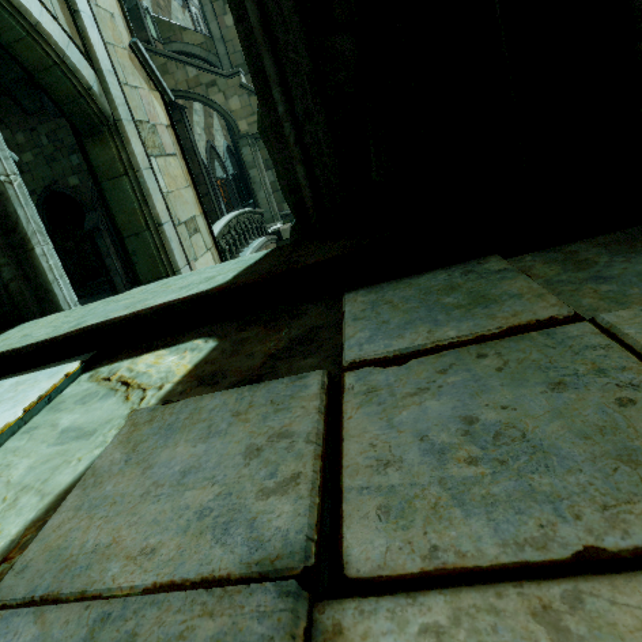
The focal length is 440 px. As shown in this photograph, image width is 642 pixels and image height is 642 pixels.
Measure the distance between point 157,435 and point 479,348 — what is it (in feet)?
3.60

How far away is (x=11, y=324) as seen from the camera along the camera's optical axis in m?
3.72

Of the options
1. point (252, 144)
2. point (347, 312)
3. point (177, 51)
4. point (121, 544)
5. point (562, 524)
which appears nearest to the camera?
point (562, 524)

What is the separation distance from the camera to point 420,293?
1.99 metres

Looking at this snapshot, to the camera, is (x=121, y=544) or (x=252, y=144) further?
(x=252, y=144)

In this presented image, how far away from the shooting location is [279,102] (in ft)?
9.68

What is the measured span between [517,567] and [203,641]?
21.8 inches

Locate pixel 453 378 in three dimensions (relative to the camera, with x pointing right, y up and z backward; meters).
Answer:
(0.39, -0.17, -1.37)

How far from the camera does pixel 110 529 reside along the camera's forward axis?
1.09 metres

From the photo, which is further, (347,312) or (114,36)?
(114,36)

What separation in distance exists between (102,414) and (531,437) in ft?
5.74

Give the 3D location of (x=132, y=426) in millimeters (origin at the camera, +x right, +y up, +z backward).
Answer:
(-685, -376, -1547)

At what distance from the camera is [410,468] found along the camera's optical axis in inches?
42.6

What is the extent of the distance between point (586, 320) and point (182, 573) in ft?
4.44

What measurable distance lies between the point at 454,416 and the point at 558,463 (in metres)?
0.27

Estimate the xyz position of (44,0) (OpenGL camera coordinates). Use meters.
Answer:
(-3.87, 4.47, -5.35)

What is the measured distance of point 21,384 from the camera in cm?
251

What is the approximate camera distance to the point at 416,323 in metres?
1.72

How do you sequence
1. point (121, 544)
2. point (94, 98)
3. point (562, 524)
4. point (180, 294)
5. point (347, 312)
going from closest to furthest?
point (562, 524) → point (121, 544) → point (347, 312) → point (180, 294) → point (94, 98)

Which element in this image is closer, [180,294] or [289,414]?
[289,414]

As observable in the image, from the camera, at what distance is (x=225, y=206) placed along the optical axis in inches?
1074

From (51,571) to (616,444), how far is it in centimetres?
128

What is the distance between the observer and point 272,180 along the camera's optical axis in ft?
83.9
